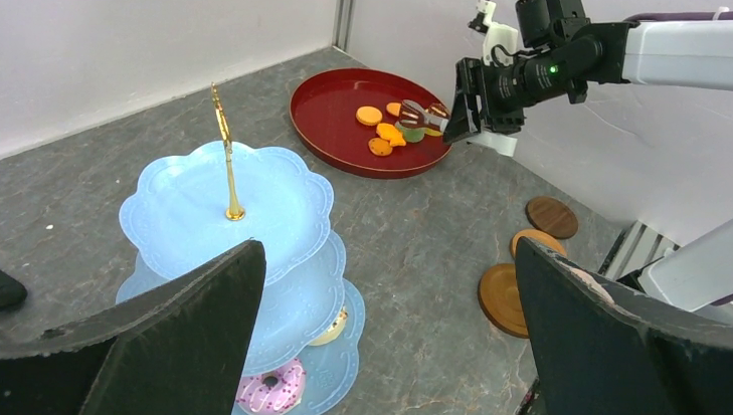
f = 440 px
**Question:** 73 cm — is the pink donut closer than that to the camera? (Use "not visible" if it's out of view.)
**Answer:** yes

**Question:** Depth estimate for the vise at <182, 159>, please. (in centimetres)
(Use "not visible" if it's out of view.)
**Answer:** not visible

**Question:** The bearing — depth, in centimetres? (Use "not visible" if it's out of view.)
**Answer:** not visible

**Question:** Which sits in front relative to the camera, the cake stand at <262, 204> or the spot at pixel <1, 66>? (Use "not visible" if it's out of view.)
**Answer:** the cake stand at <262, 204>

